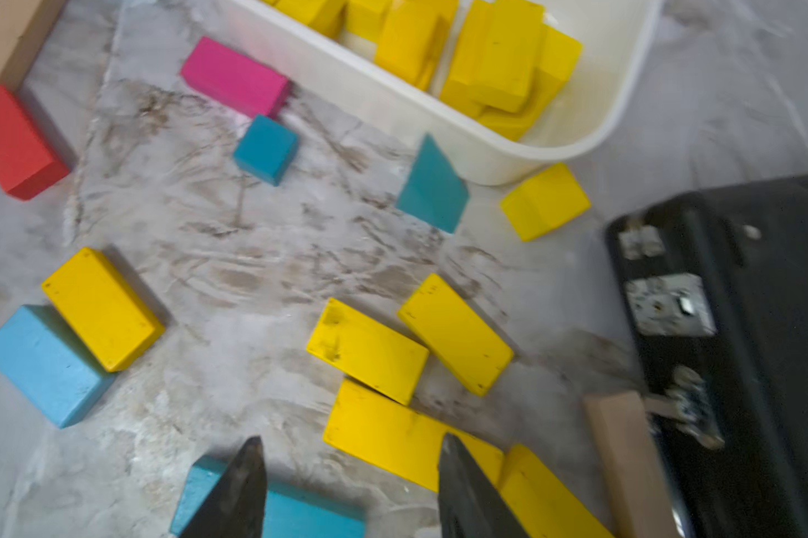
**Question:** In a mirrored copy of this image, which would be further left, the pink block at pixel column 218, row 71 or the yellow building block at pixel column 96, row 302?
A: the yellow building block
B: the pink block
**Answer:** B: the pink block

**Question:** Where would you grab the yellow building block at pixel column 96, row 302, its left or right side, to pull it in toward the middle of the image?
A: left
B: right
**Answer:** B: right

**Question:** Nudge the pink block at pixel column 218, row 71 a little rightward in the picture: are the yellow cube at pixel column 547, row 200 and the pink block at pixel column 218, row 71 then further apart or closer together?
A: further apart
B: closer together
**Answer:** B: closer together

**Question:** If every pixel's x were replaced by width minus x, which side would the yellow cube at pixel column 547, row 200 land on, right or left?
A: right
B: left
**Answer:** B: left

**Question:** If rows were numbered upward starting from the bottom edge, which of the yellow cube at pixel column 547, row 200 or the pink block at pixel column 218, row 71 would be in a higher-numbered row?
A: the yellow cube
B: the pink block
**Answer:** B: the pink block

